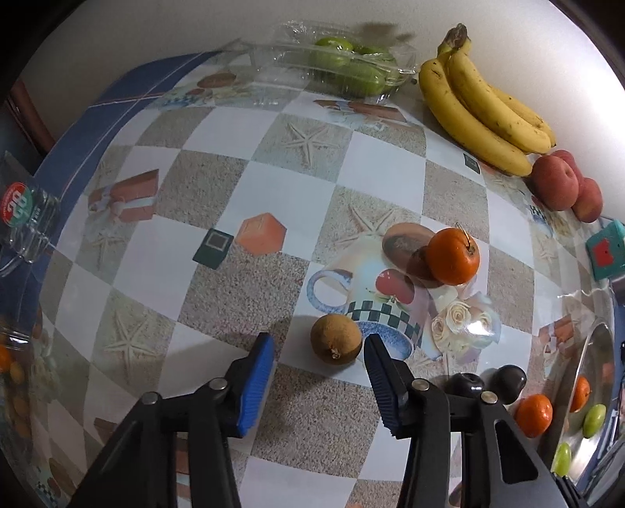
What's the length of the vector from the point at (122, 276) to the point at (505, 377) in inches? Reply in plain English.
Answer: 10.9 inches
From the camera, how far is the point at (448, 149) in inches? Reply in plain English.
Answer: Roughly 7.4 inches from the viewpoint.
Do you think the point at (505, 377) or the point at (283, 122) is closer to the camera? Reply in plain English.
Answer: Going with the point at (505, 377).
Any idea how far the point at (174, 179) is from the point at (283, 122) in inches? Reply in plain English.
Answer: roughly 4.1 inches
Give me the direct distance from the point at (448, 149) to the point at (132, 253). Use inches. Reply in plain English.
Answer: About 11.4 inches.
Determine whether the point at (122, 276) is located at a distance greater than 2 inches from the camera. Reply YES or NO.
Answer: YES.
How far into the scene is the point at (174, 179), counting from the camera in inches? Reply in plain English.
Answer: It's about 6.0 inches away.
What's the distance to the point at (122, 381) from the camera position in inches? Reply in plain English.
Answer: The depth is 4.3 inches.
